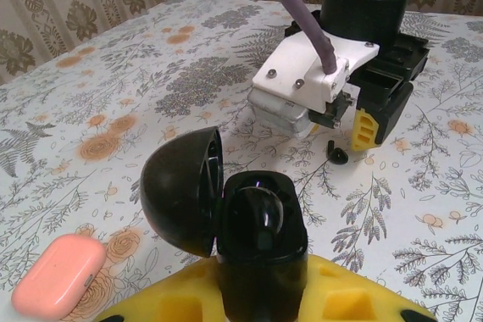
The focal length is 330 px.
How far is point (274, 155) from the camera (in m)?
0.320
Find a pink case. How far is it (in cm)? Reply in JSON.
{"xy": [58, 280], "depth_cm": 21.8}
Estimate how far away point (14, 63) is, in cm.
54.0
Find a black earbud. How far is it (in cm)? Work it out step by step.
Position in the image: (338, 156)
Opposite edges: (327, 147), (344, 163)
Apparent span = √((344 − 327)² + (163 − 147)²) = 23 px
Physical span ≈ 2.3 cm
Depth = focal length × physical span ÷ apparent span = 330 × 2.3 ÷ 23 = 33.0 cm
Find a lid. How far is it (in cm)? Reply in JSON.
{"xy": [181, 180], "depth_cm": 7.1}
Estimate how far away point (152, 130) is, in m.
0.370
